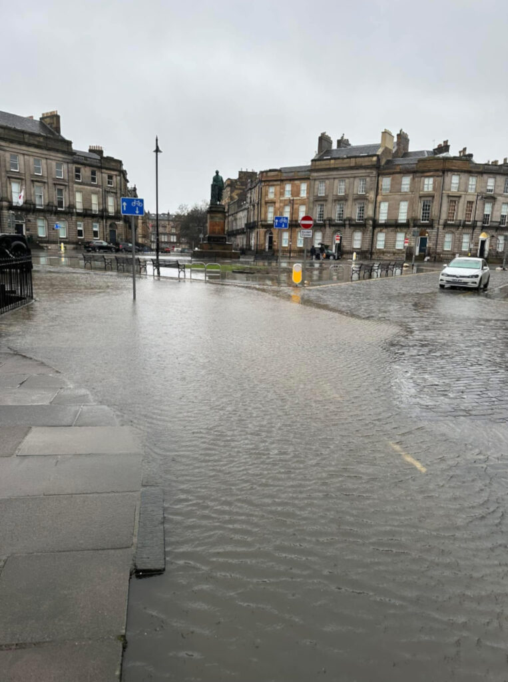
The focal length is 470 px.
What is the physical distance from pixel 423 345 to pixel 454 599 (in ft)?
22.8

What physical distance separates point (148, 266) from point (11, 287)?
21326 mm

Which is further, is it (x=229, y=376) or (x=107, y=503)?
(x=229, y=376)

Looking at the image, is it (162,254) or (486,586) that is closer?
(486,586)

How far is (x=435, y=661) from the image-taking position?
213 cm

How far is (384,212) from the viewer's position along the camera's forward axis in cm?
6519

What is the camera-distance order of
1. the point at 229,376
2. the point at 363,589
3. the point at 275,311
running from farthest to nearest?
the point at 275,311 → the point at 229,376 → the point at 363,589

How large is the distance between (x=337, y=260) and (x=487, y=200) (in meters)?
22.0

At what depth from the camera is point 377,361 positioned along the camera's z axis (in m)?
7.50

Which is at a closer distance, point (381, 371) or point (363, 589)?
point (363, 589)

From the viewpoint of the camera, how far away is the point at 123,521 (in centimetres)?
298

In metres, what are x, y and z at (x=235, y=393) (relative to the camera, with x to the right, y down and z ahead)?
(-0.22, 0.64, 5.70)

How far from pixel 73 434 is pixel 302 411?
2347 mm

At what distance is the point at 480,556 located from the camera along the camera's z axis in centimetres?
283

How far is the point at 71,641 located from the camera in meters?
2.07

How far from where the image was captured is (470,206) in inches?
2442

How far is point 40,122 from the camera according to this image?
6619 cm

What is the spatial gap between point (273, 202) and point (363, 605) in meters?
73.3

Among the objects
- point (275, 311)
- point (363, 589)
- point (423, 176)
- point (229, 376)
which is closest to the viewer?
point (363, 589)

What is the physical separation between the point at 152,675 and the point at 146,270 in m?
25.4

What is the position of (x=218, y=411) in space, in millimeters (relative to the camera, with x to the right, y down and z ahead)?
(-387, 755, 5086)

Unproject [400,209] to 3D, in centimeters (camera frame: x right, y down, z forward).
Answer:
(1989, -1786, 6425)

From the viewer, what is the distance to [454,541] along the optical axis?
296cm
